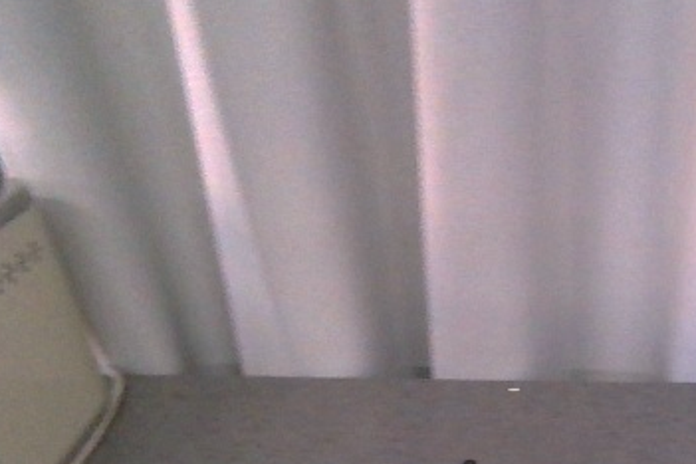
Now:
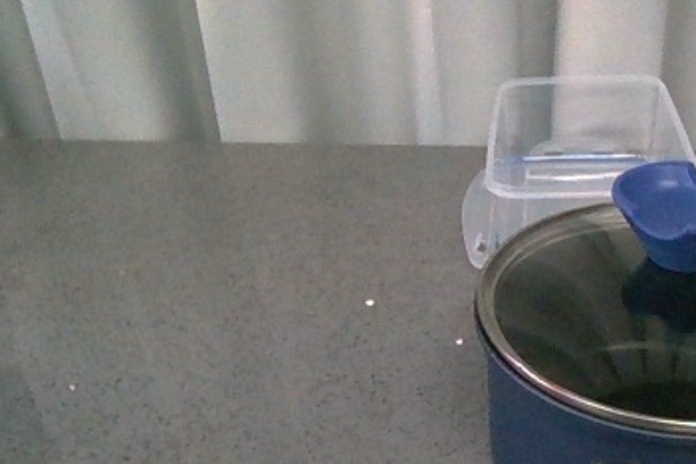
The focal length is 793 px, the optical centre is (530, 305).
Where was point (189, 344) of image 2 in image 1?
out of view
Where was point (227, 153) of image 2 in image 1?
[448, 404]
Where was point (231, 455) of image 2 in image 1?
out of view
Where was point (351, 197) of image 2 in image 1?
out of view
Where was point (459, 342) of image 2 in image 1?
out of view
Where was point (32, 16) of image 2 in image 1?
[230, 257]
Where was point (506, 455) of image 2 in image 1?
out of view
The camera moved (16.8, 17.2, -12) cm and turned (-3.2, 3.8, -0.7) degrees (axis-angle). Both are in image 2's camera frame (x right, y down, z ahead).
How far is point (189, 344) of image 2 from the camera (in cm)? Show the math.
Same point in image 1: out of view, so can't triangulate
Depth ≈ 45.4 cm
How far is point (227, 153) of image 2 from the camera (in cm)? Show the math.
Same point in image 1: (448, 404)
Lens distortion: small
With the camera's turn undone = (448, 404) rotated by (3.2, -3.8, 0.7) degrees = (394, 359)
Parallax in y = 359 - 153 = 206 px
Pixels from centre = 359 - 305 = 54 px
Depth = (focal length · move down - pixels from centre · move ahead) / parallax = (793 · 17.2 - 54 · (-12)) / 206 = (13639.6 - (-648)) / 206 = 14287.6 / 206 = 69.4 cm
